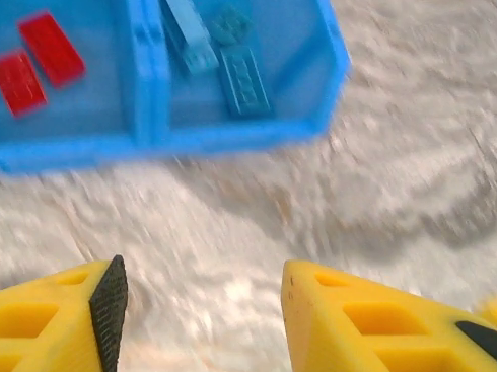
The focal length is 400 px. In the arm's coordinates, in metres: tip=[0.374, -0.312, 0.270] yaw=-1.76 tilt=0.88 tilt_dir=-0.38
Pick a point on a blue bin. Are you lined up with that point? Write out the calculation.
Blue bin: pixel (119, 154)
Where the gripper would land, going straight down: (128, 298)
Offset right in the image: about -0.017 m
Offset up in the image: about 0.101 m
Image right, in the arm's axes = (cos(yaw), sin(yaw)) = (cos(-1.76), sin(-1.76)) = (-0.188, -0.982)
Image up, in the arm's axes = (-sin(yaw), cos(yaw)) = (0.982, -0.188)
Move = offset right * image right + offset up * image up = -0.017 * (-0.188, -0.982) + 0.101 * (0.982, -0.188) = (0.102, -0.002) m
Target = tip + move = (0.374, -0.312) + (0.102, -0.002) = (0.476, -0.314) m
Distance to move = sqrt(0.102^2 + (-0.002)^2) = 0.102 m
Lined up (within 0.02 m)? 0.102 >= 0.02, so no
